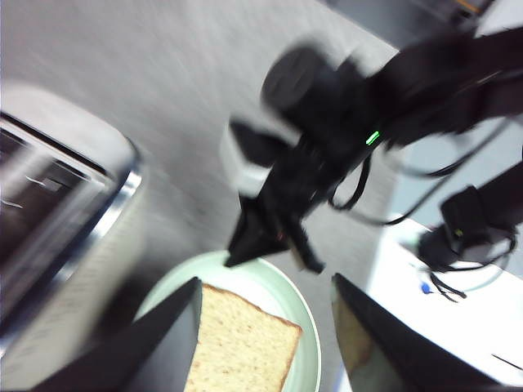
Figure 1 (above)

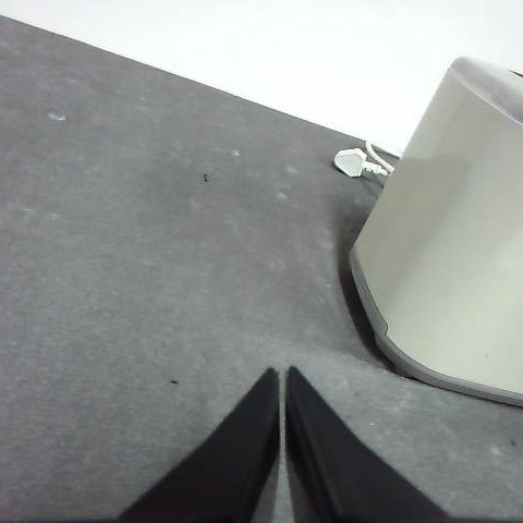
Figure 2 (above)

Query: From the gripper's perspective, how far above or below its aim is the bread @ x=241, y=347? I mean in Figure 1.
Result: Roughly 20.9 cm down.
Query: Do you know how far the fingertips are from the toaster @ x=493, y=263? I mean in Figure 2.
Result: roughly 18.9 cm
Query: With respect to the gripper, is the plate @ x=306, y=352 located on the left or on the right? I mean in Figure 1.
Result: I'm going with right.
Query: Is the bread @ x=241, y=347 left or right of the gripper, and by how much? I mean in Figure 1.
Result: Best guess: 2.8 cm to the left.
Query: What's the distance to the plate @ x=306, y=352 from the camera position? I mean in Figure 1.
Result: I'd estimate 40.0 cm.
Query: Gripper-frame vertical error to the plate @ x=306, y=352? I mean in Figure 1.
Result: About 22.6 cm down.
